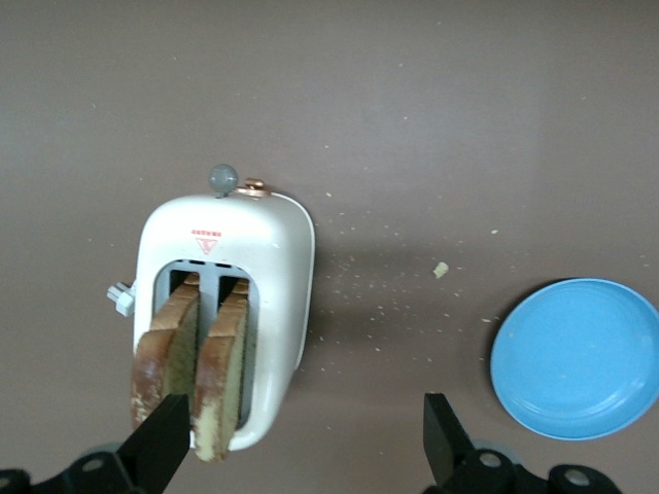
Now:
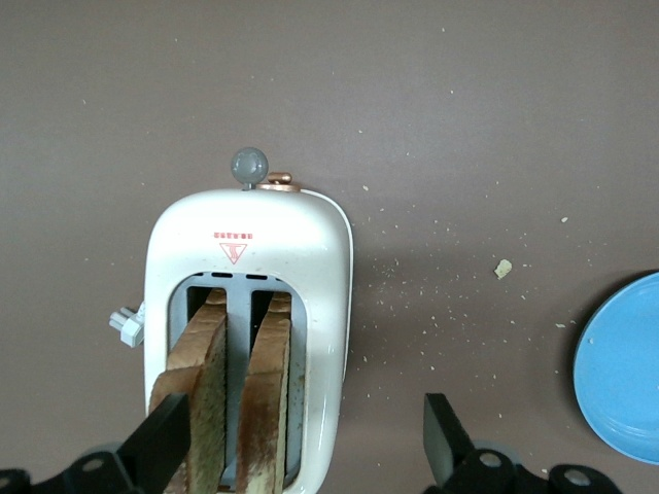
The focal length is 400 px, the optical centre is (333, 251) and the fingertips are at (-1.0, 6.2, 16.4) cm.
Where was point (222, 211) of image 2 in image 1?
[199, 214]
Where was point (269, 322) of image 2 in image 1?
[230, 300]
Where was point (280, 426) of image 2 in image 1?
[230, 376]
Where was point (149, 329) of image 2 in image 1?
[139, 302]
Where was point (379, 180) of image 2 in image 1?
[340, 188]
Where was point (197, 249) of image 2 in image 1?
[178, 242]
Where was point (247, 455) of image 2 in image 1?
[202, 391]
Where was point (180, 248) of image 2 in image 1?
[165, 240]
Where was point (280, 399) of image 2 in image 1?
[231, 356]
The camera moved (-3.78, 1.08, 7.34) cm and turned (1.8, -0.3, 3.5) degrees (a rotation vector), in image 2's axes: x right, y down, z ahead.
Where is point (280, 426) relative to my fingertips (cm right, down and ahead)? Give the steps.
Match in image 1: (230, 376)
Lens distortion: small
Without the rotation = (230, 376) rotated by (-1.8, 0.3, -3.5) degrees = (239, 396)
Shift in x = 239 - 280 = -41 px
Pixels from centre = 239 - 333 = -94 px
Depth = (focal length * move right - pixels from centre * move ahead) / shift = (400 * (-3.78) - (-94) * 7.34) / (-41) = (-1512 - (-689.96)) / (-41) = -822.04 / (-41) = 20.0 cm
Right of the camera = (x - centre x) * depth / focal length = (280 - 333) * 20.0 / 400 = -2.6 cm
Down from the camera = (y - centre y) * depth / focal length = (426 - 251) * 20.0 / 400 = 8.8 cm
Offset = (right, down, depth) - fingertips = (-2.6, 8.8, 20.0) - (-1.0, 6.2, 16.4) = (-1.6, 2.6, 3.6) cm
If I closed now, would that point be between the fingertips? no
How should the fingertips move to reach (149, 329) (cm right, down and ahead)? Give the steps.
Match in image 1: (139, 302)
Lens distortion: small
Without the rotation = (139, 302) rotated by (-1.8, 0.3, -3.5) degrees = (144, 326)
Shift in x = 144 - 149 = -5 px, too small to triangulate
Depth by eye: about 25.1 cm
Right of the camera = (x - centre x) * depth / focal length = (149 - 333) * 25.1 / 400 = -11.5 cm
Down from the camera = (y - centre y) * depth / focal length = (329 - 251) * 25.1 / 400 = 4.9 cm
Offset = (right, down, depth) - fingertips = (-11.5, 4.9, 25.1) - (-1.0, 6.2, 16.4) = (-10.5, -1.3, 8.7) cm
If I closed now, would that point be between the fingertips? no
